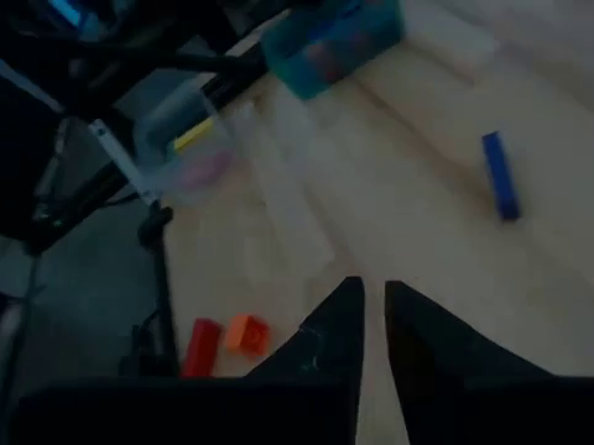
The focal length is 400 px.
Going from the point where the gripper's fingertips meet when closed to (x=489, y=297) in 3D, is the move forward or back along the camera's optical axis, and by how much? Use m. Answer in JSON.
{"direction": "forward", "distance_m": 0.172}

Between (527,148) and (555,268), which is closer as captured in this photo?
(555,268)

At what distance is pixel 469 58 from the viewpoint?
42.4 cm

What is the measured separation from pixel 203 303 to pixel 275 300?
100 millimetres

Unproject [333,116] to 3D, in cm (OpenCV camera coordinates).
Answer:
(4.7, -13.2, 50.3)

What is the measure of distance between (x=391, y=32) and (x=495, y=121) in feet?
0.721

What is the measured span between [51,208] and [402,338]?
0.799 metres

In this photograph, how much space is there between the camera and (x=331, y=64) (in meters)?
0.521

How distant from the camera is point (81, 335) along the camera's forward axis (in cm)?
215.3

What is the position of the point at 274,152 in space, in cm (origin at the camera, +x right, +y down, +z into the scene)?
(-2.8, -9.1, 53.2)

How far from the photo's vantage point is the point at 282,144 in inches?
20.93

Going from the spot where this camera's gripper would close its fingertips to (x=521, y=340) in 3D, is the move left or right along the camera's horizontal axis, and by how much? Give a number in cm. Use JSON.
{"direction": "right", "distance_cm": 12.7}

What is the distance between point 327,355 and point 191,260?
1.512ft

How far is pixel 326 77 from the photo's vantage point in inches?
20.97

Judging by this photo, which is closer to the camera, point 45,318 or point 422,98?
point 422,98

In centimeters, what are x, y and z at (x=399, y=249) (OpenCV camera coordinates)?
(9.0, 2.3, 34.5)

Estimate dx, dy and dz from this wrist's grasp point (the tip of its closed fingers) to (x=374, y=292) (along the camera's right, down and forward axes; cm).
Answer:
(4.4, 4.0, 23.0)

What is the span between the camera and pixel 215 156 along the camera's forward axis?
0.572 m

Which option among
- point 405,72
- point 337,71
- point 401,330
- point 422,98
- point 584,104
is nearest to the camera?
point 401,330

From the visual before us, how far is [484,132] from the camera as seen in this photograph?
360 mm

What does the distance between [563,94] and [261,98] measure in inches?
16.63

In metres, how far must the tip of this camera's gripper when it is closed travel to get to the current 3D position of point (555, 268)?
0.223

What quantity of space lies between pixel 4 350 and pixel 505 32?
9.876 feet

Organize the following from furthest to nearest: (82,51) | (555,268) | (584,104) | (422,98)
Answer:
(82,51), (422,98), (584,104), (555,268)

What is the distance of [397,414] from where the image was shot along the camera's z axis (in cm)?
27.3

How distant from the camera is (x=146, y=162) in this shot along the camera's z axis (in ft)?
2.014
